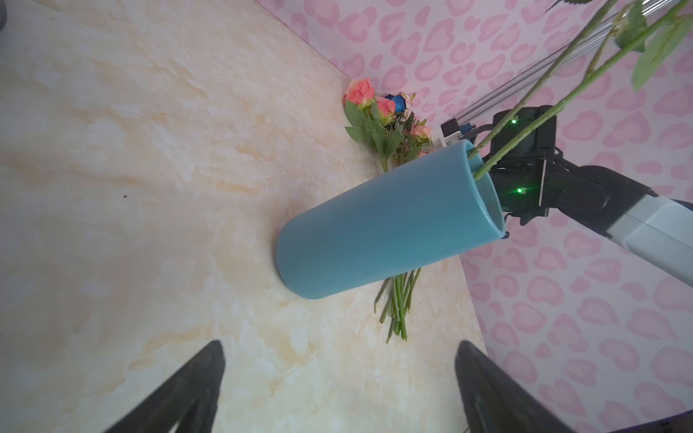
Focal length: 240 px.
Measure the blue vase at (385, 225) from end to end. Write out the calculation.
Actual size ≈ 22.2 cm
Edges: (277, 267), (492, 184)
Size in pixels = √((492 - 277)² + (267 - 184)²) = 230 px
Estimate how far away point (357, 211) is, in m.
0.21
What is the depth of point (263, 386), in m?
0.23
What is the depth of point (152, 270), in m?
0.20
